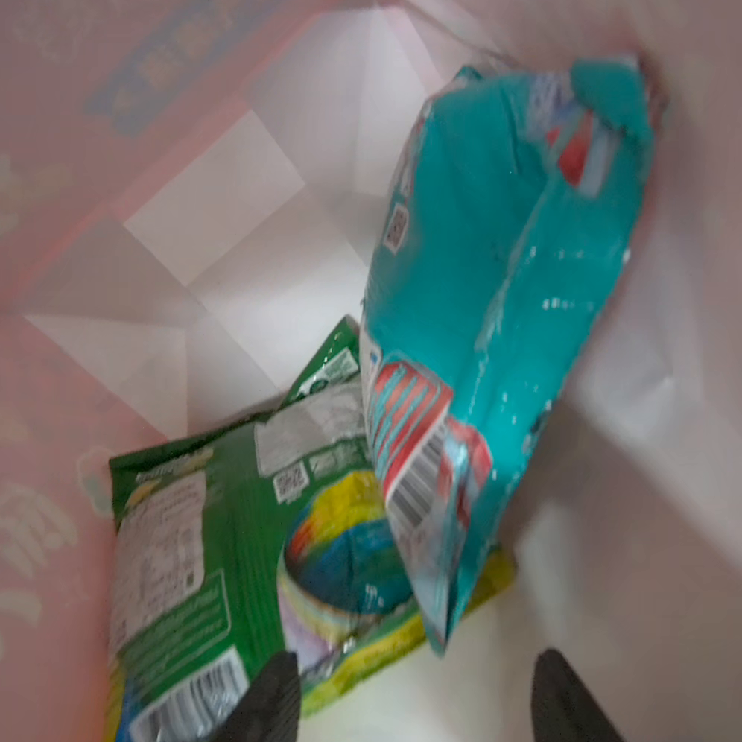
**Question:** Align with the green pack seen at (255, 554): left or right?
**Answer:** left

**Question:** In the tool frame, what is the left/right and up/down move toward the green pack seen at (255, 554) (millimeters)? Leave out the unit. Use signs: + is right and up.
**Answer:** -54, -41

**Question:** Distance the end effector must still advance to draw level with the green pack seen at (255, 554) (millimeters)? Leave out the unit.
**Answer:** 72

